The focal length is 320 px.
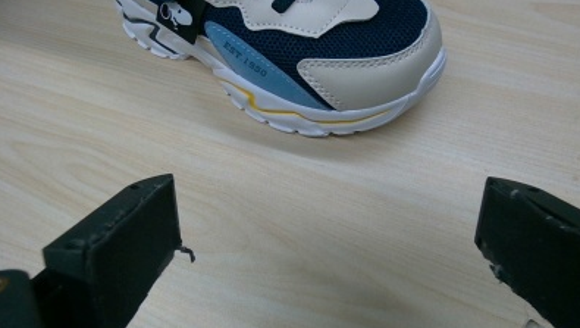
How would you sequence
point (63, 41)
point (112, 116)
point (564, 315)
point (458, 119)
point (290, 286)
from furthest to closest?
point (63, 41), point (112, 116), point (458, 119), point (290, 286), point (564, 315)

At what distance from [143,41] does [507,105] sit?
0.230m

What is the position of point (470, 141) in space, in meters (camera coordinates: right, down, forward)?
(0.094, -0.011, 0.164)

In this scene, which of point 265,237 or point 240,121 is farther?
point 240,121

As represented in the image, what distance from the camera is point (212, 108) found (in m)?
0.197

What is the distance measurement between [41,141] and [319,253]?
7.49 inches

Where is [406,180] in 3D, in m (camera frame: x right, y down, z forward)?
(0.059, 0.008, 0.161)

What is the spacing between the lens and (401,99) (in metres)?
0.148

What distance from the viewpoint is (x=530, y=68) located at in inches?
6.92

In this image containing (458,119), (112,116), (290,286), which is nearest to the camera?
(290,286)

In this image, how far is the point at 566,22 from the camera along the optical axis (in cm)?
18.4

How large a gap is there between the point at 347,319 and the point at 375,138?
91mm

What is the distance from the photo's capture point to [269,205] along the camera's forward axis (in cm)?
16.7

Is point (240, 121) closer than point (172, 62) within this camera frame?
Yes

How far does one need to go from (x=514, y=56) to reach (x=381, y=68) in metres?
0.102

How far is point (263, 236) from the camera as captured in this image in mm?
161

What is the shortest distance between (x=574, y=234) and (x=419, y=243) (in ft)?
0.294

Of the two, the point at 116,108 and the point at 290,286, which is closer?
the point at 290,286

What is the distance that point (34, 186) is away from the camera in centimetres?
19.5

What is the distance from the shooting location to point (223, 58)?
0.540ft

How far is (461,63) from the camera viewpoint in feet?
0.602

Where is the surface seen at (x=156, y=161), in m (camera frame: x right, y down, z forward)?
(-0.078, -0.002, 0.188)

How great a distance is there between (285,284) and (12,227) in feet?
0.534
